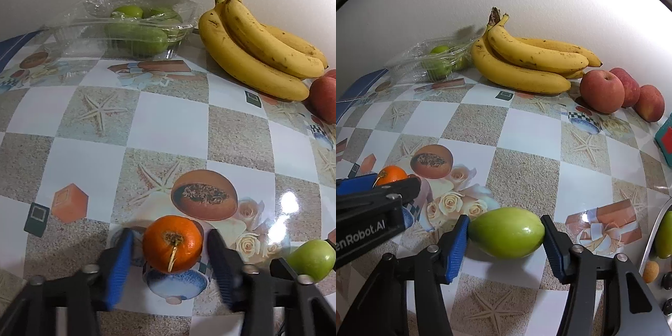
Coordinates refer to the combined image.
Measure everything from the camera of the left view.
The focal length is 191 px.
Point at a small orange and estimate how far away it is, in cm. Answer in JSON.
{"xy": [172, 248], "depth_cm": 10.0}
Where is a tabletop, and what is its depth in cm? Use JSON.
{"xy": [90, 162], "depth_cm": 14.2}
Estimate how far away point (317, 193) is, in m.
0.159
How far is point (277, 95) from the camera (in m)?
0.191
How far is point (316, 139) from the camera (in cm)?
18.6
